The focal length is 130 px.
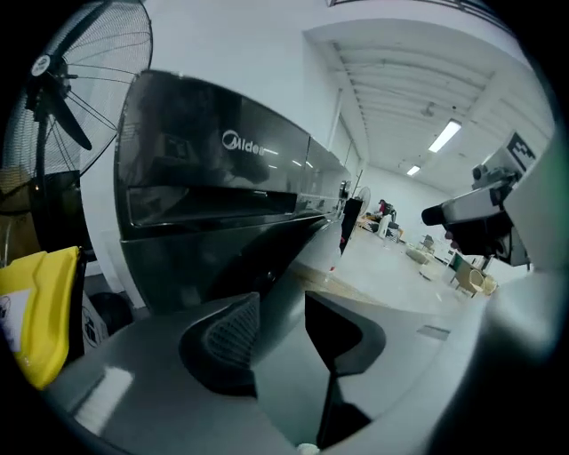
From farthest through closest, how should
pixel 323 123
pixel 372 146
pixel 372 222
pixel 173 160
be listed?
pixel 372 222
pixel 372 146
pixel 323 123
pixel 173 160

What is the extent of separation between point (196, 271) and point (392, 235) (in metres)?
5.76

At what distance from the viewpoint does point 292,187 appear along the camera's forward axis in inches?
7.15

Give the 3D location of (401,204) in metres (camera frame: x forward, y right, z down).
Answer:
(4.237, 4.610, -0.883)

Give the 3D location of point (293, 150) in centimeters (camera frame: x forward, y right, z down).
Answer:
(15.6, 1.3, -9.7)

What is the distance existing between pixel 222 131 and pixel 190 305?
18.7 cm

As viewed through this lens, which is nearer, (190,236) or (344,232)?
(190,236)

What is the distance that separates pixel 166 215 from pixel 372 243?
421.5 cm

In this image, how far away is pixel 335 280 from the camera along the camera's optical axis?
154.0 cm

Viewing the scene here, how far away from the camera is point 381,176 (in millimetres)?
4486

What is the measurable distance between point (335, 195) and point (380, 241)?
4.64 m

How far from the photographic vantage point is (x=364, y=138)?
304.2cm

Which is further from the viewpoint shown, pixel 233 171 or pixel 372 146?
pixel 372 146

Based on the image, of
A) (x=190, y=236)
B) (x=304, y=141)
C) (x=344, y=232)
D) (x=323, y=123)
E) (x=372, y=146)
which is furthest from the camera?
(x=372, y=146)

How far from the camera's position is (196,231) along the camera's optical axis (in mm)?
105

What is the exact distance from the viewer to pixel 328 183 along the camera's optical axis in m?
0.27

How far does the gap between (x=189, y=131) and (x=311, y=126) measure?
168.7 centimetres

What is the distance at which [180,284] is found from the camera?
10.6 cm

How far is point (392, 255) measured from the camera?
2.95 metres

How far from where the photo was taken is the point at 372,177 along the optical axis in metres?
4.67

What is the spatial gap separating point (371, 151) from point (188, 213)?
5528mm

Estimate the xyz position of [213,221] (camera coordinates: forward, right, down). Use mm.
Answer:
(115, -64, -5)
